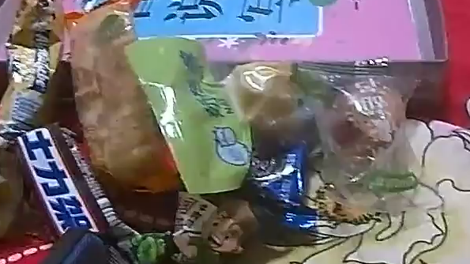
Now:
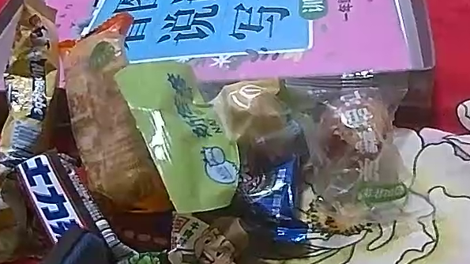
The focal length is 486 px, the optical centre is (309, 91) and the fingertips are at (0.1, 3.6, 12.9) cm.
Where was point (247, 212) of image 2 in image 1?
[256, 195]
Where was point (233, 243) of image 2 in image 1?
[241, 226]
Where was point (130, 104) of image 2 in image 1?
[141, 79]
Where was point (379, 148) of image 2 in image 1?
[393, 137]
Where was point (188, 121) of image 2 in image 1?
[200, 99]
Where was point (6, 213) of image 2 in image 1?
[3, 188]
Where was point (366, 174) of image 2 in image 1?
[379, 162]
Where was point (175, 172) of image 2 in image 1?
[187, 150]
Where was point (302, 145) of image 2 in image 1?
[312, 130]
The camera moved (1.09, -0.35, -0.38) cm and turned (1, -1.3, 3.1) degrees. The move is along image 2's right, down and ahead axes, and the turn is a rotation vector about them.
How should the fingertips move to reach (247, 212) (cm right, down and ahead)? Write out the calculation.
Match in image 1: (256, 195)
Lens distortion: small
Corrected for the turn = (256, 195) rotated by (-1, 1.3, -3.1) degrees = (273, 206)
Disparity in x = 273 - 247 = 26 px
Pixels from centre = 273 - 309 = -36 px
Depth = (focal length * move right - pixels from centre * move ahead) / disparity = (486 * 1.09 - (-36) * (-0.38)) / 26 = (529.74 - 13.68) / 26 = 516.06 / 26 = 19.8 cm
Right of the camera: about -2.6 cm
Down from the camera: about 5.1 cm
Offset = (right, down, depth) - fingertips = (-2.6, 5.1, 19.8) - (0.1, 3.6, 12.9) = (-2.7, 1.5, 6.9) cm
Between the fingers? no
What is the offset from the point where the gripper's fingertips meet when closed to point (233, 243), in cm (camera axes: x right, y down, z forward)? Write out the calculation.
Match in image 1: (241, 226)
Lens distortion: small
Corrected for the turn = (241, 226) rotated by (-1, 1.3, -3.1) degrees = (260, 238)
Disparity in x = 260 - 233 = 27 px
Pixels from centre = 260 - 309 = -49 px
Depth = (focal length * move right - pixels from centre * move ahead) / disparity = (486 * 1.09 - (-49) * (-0.38)) / 27 = (529.74 - 18.62) / 27 = 511.12 / 27 = 18.9 cm
Right of the camera: about -3.1 cm
Down from the camera: about 6.2 cm
Offset = (right, down, depth) - fingertips = (-3.1, 6.2, 18.9) - (0.1, 3.6, 12.9) = (-3.2, 2.6, 6.0) cm
Between the fingers? no
